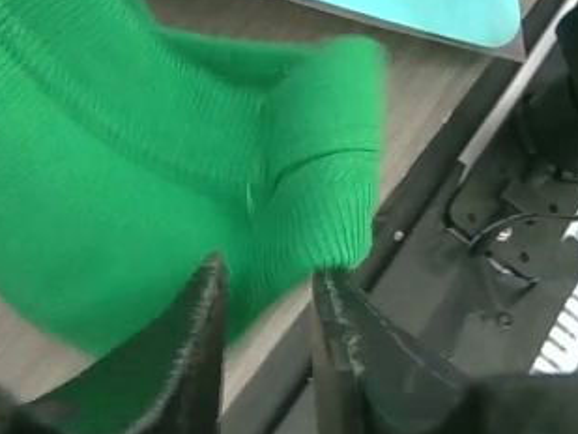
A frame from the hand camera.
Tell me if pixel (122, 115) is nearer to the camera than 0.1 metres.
No
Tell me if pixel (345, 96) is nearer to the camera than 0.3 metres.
Yes
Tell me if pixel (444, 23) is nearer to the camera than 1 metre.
Yes
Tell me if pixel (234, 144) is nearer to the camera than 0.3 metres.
Yes
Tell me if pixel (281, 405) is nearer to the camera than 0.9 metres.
Yes
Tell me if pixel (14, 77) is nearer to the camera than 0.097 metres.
No
